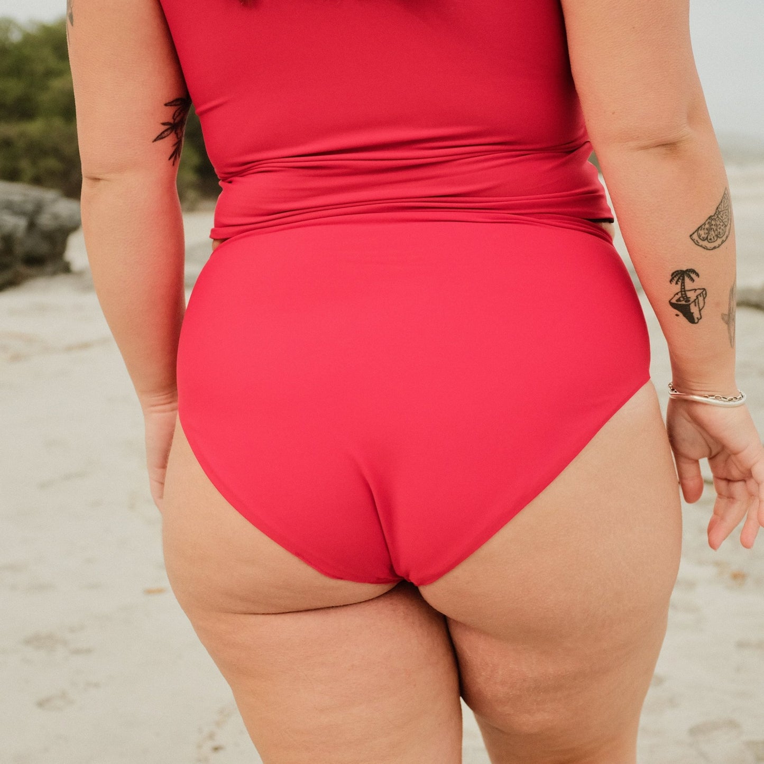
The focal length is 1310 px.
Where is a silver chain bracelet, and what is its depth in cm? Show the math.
Location: (709, 397)
Edges: (669, 393), (745, 401)
Apparent size = sqrt((745 - 669)**2 + (401 - 393)**2) = 76 px
Actual size ~ 6.7 cm
Distance from the camera = focal length * actual size / apparent size = 1310 * 6.7 / 76 = 115.5 cm
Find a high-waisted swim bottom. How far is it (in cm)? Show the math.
Location: (403, 382)
Edges: (185, 427), (643, 329)
Apparent size = sqrt((643 - 185)**2 + (427 - 329)**2) = 468 px
Actual size ~ 37.0 cm
Distance from the camera = focal length * actual size / apparent size = 1310 * 37.0 / 468 = 103.6 cm
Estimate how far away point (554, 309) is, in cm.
102.6
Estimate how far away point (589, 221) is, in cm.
111.5
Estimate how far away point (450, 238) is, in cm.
103.7
